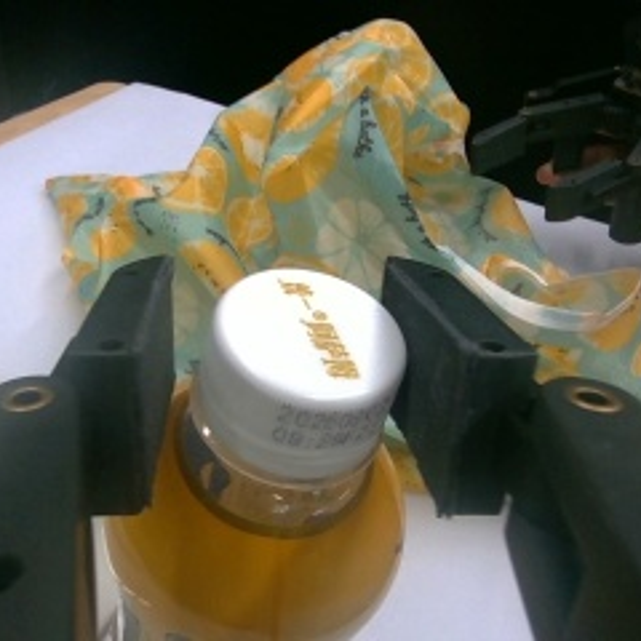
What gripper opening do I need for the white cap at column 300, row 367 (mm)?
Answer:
29 mm, roughly.
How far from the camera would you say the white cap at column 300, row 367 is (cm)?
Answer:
8.6 cm from the camera.
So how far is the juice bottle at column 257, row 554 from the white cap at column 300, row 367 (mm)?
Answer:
They're about 34 mm apart.
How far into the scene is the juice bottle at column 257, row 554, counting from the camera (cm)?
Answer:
9.6 cm, roughly.
